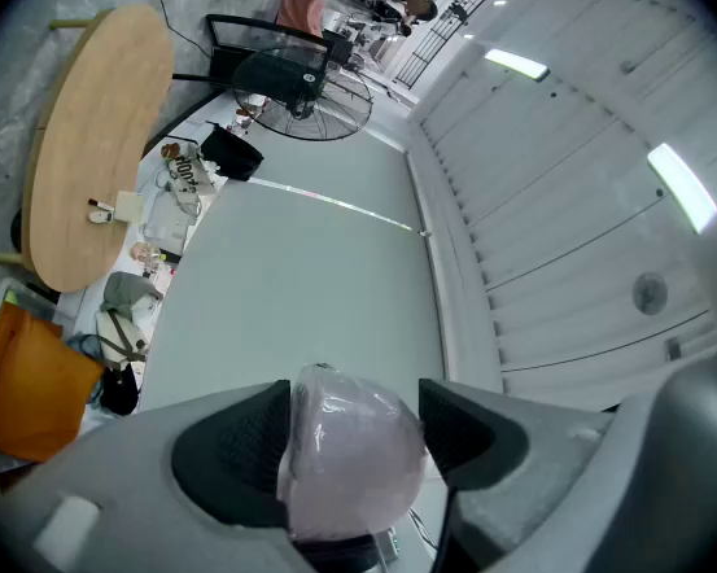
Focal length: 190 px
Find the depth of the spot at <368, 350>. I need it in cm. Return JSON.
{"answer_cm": 126.4}

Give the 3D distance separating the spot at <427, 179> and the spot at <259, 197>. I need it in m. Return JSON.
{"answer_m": 2.106}

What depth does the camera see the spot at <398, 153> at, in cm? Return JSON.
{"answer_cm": 273.6}

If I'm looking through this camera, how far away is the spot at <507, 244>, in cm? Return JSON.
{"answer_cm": 155.0}

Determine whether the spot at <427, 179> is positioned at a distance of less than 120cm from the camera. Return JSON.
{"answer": false}

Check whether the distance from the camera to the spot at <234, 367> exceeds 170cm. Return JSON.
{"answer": false}

